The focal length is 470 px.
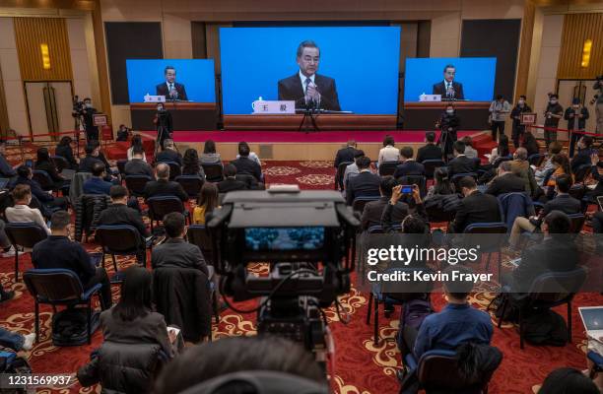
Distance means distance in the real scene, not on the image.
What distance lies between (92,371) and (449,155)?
27.9 ft

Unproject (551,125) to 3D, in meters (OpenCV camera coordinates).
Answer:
(6.67, -1.91, 12.64)

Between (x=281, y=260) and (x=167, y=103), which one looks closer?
(x=281, y=260)

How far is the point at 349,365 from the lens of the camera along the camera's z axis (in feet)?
12.1

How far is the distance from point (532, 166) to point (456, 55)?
7.01 metres

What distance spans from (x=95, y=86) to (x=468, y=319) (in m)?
14.1

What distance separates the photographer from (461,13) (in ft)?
42.5

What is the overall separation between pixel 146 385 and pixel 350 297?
266 centimetres

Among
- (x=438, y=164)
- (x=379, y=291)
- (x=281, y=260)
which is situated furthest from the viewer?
(x=438, y=164)

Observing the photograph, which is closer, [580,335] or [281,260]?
[281,260]

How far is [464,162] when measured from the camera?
692cm

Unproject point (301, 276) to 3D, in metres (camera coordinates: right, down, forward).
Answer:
(0.00, 0.27, 1.61)

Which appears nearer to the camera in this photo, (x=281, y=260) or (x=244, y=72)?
(x=281, y=260)

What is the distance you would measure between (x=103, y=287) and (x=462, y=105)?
1111 centimetres

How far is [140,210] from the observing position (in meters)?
6.86

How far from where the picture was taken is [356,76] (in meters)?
13.3

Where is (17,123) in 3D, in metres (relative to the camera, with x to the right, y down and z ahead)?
(-8.74, -2.26, 14.56)

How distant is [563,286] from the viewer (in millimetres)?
3670

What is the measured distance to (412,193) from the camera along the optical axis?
4.70 meters

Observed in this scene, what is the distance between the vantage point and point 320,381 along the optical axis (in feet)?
1.76

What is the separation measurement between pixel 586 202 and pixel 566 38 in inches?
368

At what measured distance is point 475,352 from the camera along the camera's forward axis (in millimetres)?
2596

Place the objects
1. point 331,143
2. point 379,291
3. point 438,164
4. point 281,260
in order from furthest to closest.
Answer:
point 331,143
point 438,164
point 379,291
point 281,260
